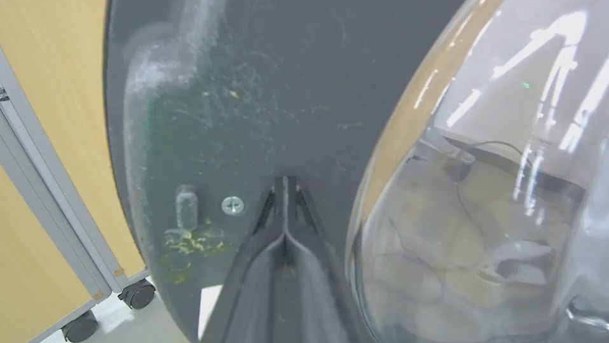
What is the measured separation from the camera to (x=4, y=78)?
379 millimetres

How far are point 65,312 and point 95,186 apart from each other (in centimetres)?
28.6

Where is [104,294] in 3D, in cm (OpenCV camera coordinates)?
(-42.0, 25.8, 62.5)

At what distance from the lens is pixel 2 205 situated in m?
0.44

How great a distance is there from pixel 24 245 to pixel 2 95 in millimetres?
253

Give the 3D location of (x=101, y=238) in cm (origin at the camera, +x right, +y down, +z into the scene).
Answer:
(-38.6, 12.8, 56.7)

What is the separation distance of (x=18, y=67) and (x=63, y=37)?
70 millimetres

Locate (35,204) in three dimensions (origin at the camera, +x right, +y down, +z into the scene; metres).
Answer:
(-0.432, 0.053, 0.467)

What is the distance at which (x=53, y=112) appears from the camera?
0.43m

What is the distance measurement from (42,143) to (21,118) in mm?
46

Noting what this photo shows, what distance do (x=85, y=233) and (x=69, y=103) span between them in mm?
243

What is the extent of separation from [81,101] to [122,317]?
499mm

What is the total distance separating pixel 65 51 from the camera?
0.41 m

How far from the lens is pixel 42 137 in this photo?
43.7 centimetres

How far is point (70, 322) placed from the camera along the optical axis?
0.61 m

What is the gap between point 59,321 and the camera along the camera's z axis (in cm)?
58.5

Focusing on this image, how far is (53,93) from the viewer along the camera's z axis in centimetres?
42.5

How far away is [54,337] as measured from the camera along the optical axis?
0.64 m
